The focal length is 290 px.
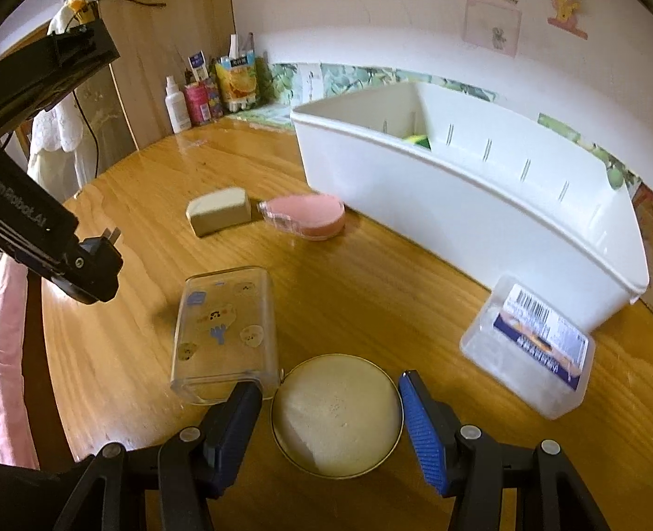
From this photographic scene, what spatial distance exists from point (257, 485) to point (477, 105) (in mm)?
449

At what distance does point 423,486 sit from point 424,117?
436 millimetres

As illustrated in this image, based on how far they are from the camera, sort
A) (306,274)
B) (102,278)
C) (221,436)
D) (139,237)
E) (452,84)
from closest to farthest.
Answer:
1. (221,436)
2. (102,278)
3. (306,274)
4. (139,237)
5. (452,84)

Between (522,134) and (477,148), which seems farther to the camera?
(477,148)

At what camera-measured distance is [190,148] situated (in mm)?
436

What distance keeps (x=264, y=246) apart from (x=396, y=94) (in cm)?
27.5

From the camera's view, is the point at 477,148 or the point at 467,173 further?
the point at 477,148

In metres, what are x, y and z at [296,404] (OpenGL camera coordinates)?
(-0.012, -0.054, -0.103)

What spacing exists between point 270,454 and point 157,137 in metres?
0.649

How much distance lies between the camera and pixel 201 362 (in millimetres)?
104

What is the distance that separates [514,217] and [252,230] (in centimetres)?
21.1

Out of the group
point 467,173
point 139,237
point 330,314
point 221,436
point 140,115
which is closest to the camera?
point 221,436

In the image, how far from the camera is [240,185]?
317 millimetres

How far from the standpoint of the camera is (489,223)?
0.528ft

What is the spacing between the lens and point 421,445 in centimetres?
7.6

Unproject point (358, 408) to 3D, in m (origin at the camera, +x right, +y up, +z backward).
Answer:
(0.012, -0.055, -0.102)

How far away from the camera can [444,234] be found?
0.198 m

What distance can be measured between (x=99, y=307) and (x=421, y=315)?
280 millimetres

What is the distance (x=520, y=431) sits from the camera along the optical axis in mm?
123

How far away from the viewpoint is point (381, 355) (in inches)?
6.62

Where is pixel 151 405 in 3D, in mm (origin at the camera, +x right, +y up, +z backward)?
(-117, -88, -148)

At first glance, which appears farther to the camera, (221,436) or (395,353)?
(395,353)

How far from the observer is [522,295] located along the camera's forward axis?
0.153m
